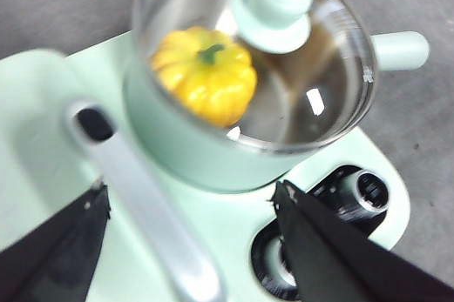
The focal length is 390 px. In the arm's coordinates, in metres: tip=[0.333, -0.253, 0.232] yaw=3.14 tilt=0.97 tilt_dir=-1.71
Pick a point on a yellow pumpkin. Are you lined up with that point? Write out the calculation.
Yellow pumpkin: pixel (205, 77)
Spot straight below the gripper: (164, 240)
Gap right in the picture ≈ 0.025 m
Gap up in the picture ≈ 0.111 m
Picture right, in the arm's axes = (cos(yaw), sin(yaw)) = (cos(3.14), sin(3.14)) = (-1.000, 0.002)
Picture up, in the arm's axes = (-sin(yaw), cos(yaw)) = (-0.002, -1.000)
Move = gap right × picture right + gap up × picture up = 0.025 × (-1.000, 0.002) + 0.111 × (-0.002, -1.000) = (-0.025, -0.111) m
New position = tip + move = (0.333, -0.253) + (-0.025, -0.111) = (0.308, -0.364) m
Distance to move = √((-0.025)² + (-0.111)²) = 0.114 m
Lined up (within 0.02 m)? 0.114 ≥ 0.02, so no
